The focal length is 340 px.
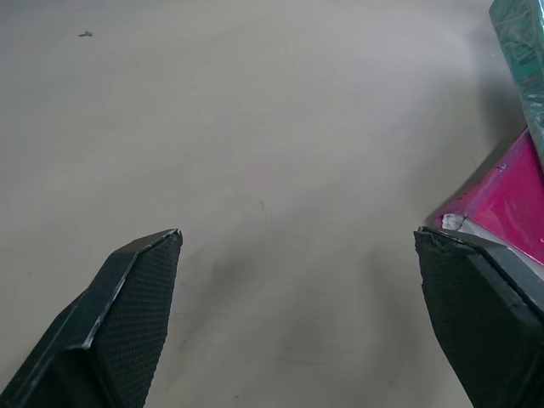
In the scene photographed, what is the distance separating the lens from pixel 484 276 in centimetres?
6.6

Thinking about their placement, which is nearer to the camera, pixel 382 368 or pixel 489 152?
pixel 382 368

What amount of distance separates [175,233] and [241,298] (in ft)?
0.144

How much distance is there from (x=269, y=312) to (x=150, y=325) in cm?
6.0

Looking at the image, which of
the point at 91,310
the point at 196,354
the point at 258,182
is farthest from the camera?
the point at 258,182

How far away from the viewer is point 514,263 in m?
0.066

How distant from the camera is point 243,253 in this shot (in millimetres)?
144

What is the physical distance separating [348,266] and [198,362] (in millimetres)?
71

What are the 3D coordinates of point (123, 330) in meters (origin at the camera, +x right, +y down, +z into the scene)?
(-0.028, 0.024, 0.065)

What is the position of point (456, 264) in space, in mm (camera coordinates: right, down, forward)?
(43, 14, 76)

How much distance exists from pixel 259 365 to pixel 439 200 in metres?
0.119

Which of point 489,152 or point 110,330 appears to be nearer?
point 110,330

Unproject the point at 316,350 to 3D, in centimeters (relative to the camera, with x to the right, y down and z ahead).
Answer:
(1.8, 5.3, 12.1)

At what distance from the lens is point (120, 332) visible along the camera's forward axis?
64mm

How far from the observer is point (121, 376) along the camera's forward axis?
6.3cm

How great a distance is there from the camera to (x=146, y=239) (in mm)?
86

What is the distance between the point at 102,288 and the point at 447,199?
0.163m

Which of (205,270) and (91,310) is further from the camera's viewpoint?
(205,270)

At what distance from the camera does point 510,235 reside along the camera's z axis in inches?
5.63

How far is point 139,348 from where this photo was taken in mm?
70

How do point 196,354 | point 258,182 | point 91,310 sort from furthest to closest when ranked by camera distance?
1. point 258,182
2. point 196,354
3. point 91,310

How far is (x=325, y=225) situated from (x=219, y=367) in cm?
7.6

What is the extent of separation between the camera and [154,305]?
7.9cm
